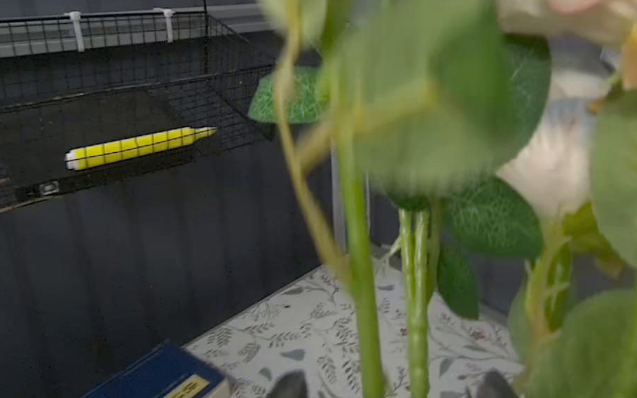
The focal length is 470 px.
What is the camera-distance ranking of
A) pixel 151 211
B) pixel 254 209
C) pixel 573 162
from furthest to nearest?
pixel 254 209 > pixel 151 211 > pixel 573 162

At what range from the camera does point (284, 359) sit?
62.2 centimetres

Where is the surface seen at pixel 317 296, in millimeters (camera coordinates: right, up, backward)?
(3, -127, -719)

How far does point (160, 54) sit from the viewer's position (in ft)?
1.853

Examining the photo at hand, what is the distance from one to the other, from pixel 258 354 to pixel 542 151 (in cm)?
54.0

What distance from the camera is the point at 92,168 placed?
1.397ft

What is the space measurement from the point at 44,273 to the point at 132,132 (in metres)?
0.225

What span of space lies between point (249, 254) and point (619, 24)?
2.243 feet

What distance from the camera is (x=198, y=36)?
576 millimetres

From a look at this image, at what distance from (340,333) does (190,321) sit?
8.69 inches

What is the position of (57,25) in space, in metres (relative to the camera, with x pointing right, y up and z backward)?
(-0.251, 0.163, -0.491)

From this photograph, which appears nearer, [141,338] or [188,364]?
[188,364]

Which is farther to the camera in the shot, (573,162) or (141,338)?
(141,338)

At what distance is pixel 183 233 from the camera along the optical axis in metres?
0.680

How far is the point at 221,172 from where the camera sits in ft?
2.245

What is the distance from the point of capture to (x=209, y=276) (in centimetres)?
72.5

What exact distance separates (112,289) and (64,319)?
5.3 centimetres

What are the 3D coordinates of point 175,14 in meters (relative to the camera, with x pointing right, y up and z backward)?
(-0.160, 0.200, -0.549)

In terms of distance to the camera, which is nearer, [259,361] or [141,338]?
[259,361]

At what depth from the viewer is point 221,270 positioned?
2.411ft

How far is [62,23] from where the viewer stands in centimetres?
49.3

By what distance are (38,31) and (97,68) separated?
0.062 m

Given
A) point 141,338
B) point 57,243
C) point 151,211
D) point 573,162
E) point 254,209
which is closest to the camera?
point 573,162
